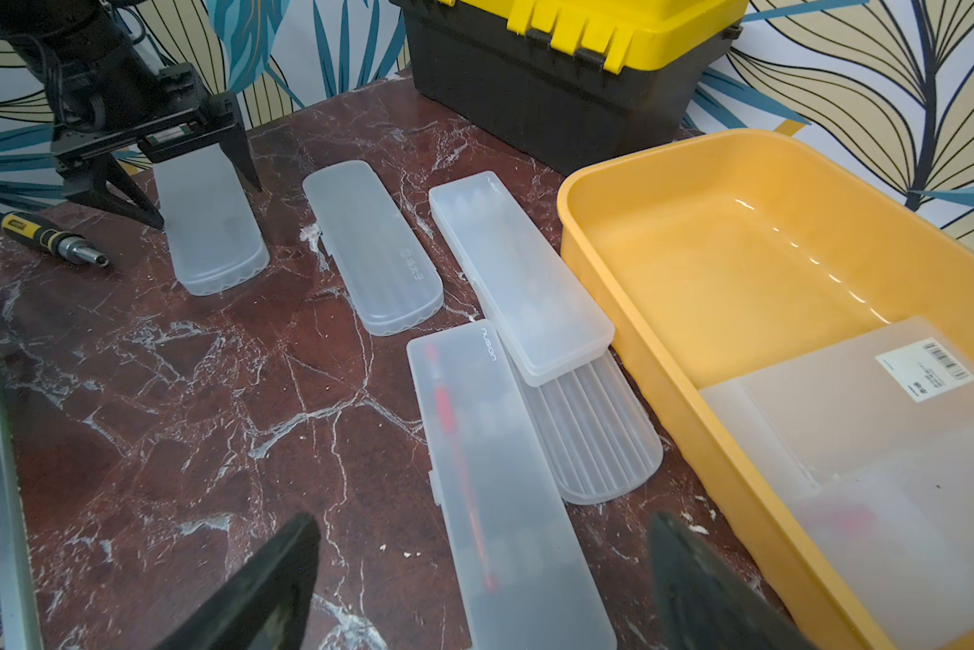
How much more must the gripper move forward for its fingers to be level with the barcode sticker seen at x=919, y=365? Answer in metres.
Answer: That'd be 0.159 m.
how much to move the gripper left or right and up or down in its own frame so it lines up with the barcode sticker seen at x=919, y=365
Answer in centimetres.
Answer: It's 29.9 cm right and 5.9 cm down in the gripper's frame.
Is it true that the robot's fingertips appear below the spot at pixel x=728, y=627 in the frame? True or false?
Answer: False.
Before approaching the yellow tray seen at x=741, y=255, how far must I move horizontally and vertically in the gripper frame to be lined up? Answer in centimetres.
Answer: The in-plane displacement from the gripper axis to the yellow tray seen at x=741, y=255 amounts to 24.0 cm right and 2.7 cm down.
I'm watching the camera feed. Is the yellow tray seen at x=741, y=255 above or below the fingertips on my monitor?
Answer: In the photo, the yellow tray seen at x=741, y=255 is above the fingertips.
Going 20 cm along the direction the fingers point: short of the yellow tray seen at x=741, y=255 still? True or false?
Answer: True.
